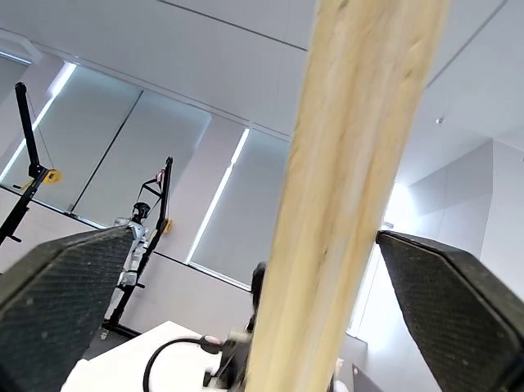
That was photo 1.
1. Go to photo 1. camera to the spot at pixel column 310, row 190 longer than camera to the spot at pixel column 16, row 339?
Yes.
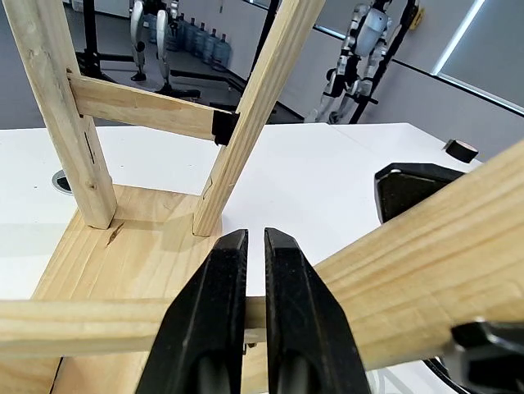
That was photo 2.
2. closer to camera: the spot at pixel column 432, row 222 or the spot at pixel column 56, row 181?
The spot at pixel column 432, row 222.
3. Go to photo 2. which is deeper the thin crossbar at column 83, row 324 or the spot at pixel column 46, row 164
The spot at pixel column 46, row 164.
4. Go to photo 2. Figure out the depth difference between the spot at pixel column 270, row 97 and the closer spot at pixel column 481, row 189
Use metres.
0.106 metres.
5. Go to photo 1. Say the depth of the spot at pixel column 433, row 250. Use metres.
0.069 metres.
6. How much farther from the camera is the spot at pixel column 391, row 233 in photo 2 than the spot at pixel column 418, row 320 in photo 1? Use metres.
0.023 metres.
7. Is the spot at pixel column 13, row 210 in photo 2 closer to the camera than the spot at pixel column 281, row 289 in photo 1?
No.
